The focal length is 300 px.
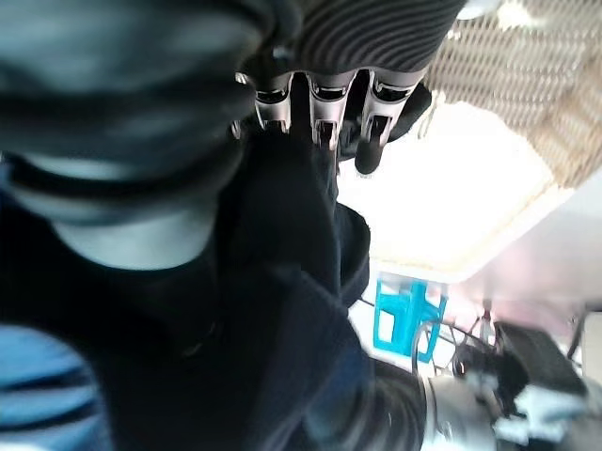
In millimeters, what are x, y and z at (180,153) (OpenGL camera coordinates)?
(-23, 18, -63)

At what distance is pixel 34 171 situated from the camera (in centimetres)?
6.1

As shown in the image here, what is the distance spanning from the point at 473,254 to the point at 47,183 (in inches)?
19.81

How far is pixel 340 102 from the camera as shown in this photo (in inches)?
5.07

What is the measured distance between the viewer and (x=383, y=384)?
17.5 cm

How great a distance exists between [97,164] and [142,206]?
0.01 metres

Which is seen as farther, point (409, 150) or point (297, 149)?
point (409, 150)

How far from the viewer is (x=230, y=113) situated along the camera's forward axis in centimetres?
6.1

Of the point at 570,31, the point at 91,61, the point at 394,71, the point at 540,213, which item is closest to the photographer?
the point at 91,61

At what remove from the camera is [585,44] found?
0.23 m

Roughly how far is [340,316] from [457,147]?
32.6cm

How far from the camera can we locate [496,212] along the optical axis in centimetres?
39.0

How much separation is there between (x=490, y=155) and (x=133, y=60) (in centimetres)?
38.3

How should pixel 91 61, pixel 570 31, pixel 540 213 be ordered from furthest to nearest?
pixel 540 213 → pixel 570 31 → pixel 91 61

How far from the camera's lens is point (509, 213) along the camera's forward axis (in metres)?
0.38

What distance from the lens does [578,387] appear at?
164mm

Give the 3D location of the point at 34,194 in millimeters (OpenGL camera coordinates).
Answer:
(-53, 10, -62)

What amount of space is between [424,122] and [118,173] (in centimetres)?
33.7

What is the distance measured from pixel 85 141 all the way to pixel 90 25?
0.02 metres

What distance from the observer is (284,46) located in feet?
0.27

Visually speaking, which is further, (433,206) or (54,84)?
(433,206)

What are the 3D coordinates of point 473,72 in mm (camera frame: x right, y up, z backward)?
(168, 151, -268)
